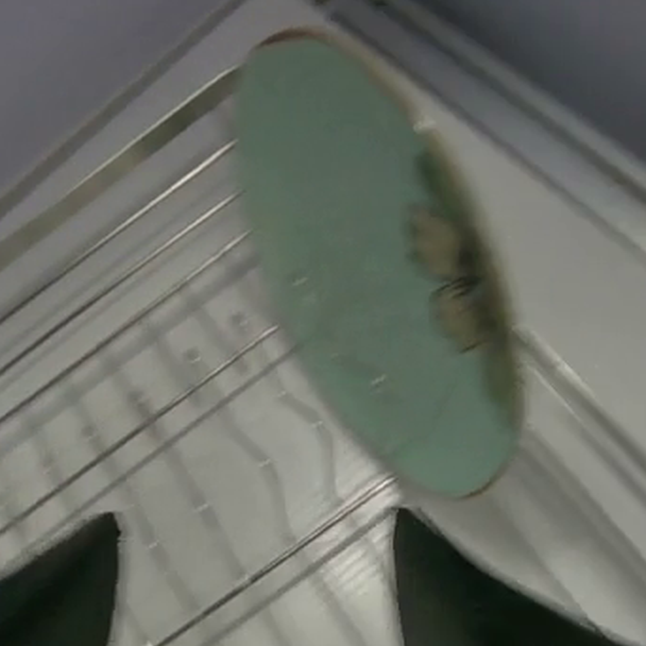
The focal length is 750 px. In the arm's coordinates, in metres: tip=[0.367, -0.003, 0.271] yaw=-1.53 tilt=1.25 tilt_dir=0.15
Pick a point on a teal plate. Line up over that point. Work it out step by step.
Teal plate: at (312, 112)
Going straight down, the gripper lands at: (426, 637)
Offset right in the image ~ -0.006 m
Offset up in the image ~ 0.178 m
Image right, in the arm's axes = (cos(yaw), sin(yaw)) = (cos(-1.53), sin(-1.53)) = (0.041, -0.999)
Image up, in the arm's axes = (-sin(yaw), cos(yaw)) = (0.999, 0.041)
Move = offset right * image right + offset up * image up = -0.006 * (0.041, -0.999) + 0.178 * (0.999, 0.041) = (0.178, 0.013) m
Goal = tip + move = (0.367, -0.003) + (0.178, 0.013) = (0.545, 0.010) m
Distance to move = sqrt(0.178**2 + 0.013**2) = 0.178 m
Already lined up (within 0.02 m)? 0.178 >= 0.02, so no
